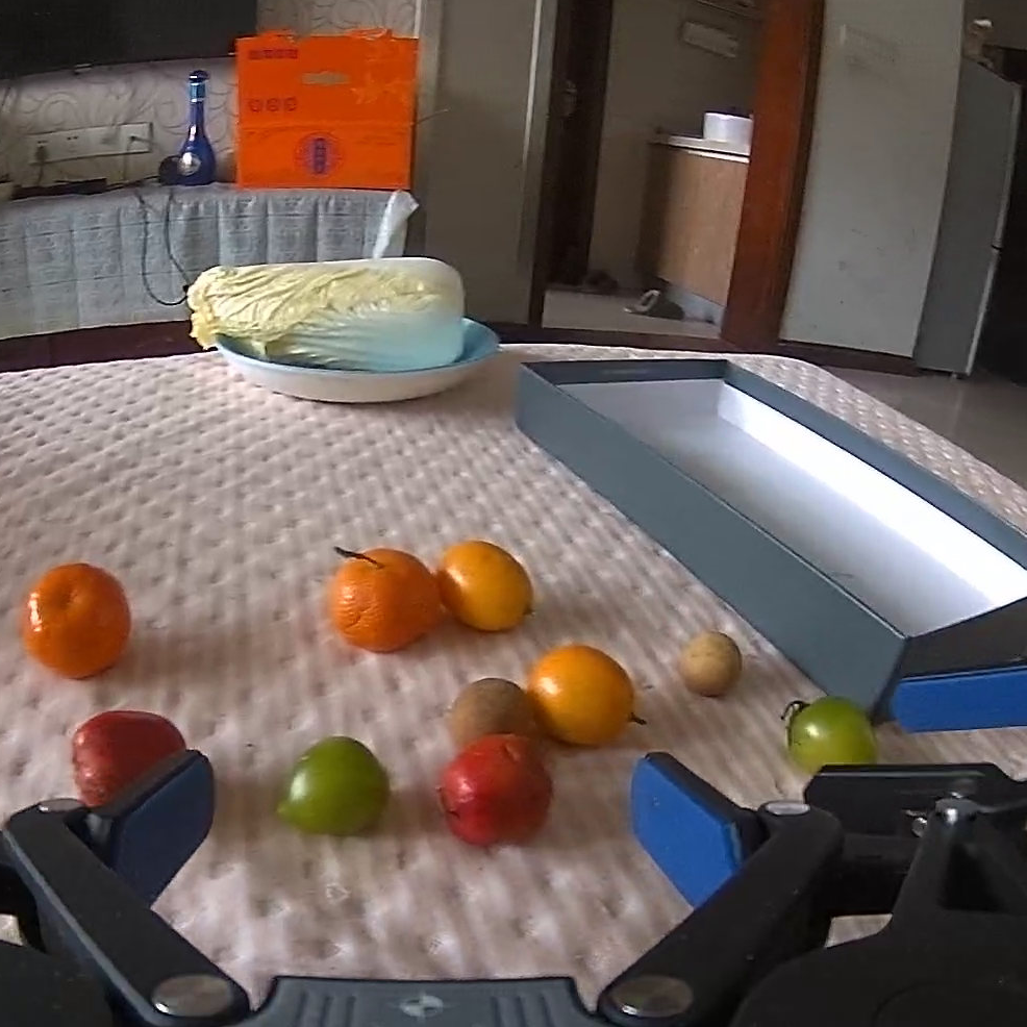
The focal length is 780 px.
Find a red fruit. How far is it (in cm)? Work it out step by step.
Pixel: (493, 792)
Edges: (440, 795), (551, 783)
Apparent size = sqrt((551 - 440)**2 + (795 - 783)**2) = 112 px
True size ~ 3.0 cm
Depth = focal length * true size / apparent size = 780 * 3.0 / 112 = 20.9 cm
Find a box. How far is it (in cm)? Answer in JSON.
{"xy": [325, 109], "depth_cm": 151.1}
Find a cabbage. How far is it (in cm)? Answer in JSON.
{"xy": [366, 311], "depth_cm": 49.9}
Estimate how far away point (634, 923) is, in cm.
18.3
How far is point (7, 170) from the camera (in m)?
1.709
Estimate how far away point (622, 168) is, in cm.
322.5
